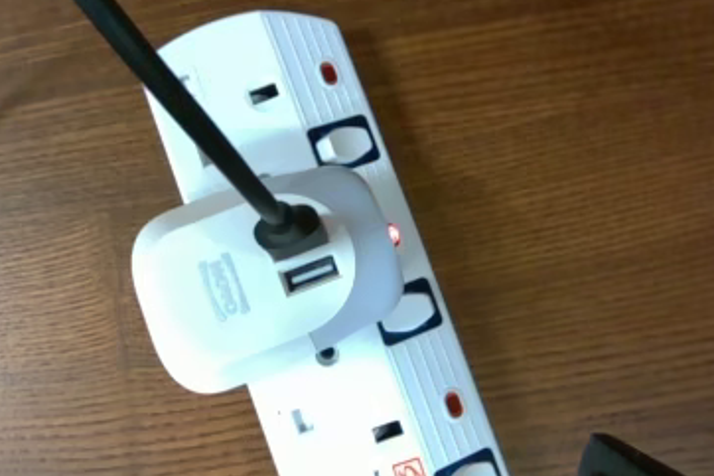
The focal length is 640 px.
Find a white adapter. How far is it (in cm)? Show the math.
Location: (245, 311)
Endpoints: (146, 317), (386, 232)
Apparent span = √((386 − 146)² + (317 − 232)²) = 255 px
Real span ≈ 6.6 cm
Depth = focal length × real span / apparent span = 640 × 6.6 / 255 = 16.6 cm
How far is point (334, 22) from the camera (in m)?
0.224
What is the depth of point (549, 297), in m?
0.211
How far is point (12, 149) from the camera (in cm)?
23.3
